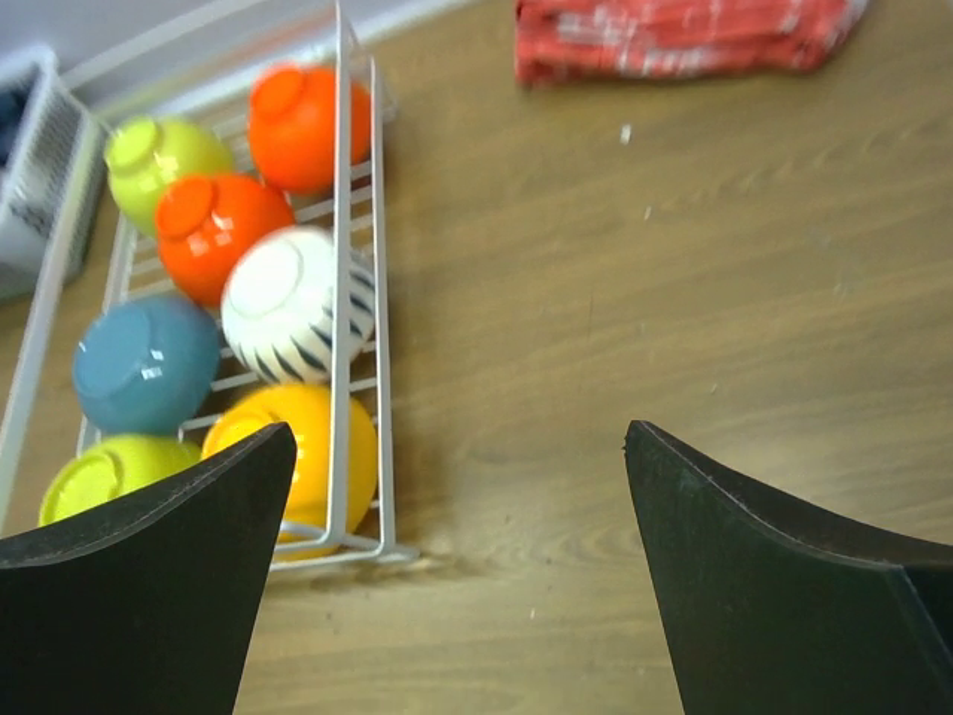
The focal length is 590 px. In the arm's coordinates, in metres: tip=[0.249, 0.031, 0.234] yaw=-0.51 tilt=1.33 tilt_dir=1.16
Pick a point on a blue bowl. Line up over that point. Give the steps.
Blue bowl: pixel (146, 358)
Where the gripper would land: (607, 548)
Offset right in the image ≈ -0.285 m
Offset up in the image ≈ 0.128 m
Image right, in the arm's axes = (cos(yaw), sin(yaw)) = (cos(-0.51), sin(-0.51)) = (0.873, -0.488)
Image up, in the arm's axes = (-sin(yaw), cos(yaw)) = (0.488, 0.873)
Move = offset right * image right + offset up * image up = -0.285 * (0.873, -0.488) + 0.128 * (0.488, 0.873) = (-0.186, 0.251) m
Goal = tip + move = (0.249, 0.031) + (-0.186, 0.251) = (0.063, 0.282) m
Distance to move = sqrt((-0.186)^2 + 0.251^2) = 0.312 m
Lined up to begin with (within 0.02 m)? 0.312 >= 0.02, so no
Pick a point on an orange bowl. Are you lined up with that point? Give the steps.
Orange bowl: pixel (210, 216)
Where the gripper would land: (607, 548)
Offset right in the image ≈ -0.240 m
Offset up in the image ≈ 0.226 m
Image right, in the arm's axes = (cos(yaw), sin(yaw)) = (cos(-0.51), sin(-0.51)) = (0.873, -0.488)
Image up, in the arm's axes = (-sin(yaw), cos(yaw)) = (0.488, 0.873)
Move = offset right * image right + offset up * image up = -0.240 * (0.873, -0.488) + 0.226 * (0.488, 0.873) = (-0.099, 0.314) m
Goal = tip + move = (0.249, 0.031) + (-0.099, 0.314) = (0.150, 0.345) m
Distance to move = sqrt((-0.099)^2 + 0.314^2) = 0.329 m
Lined up (within 0.02 m)? 0.329 >= 0.02, so no
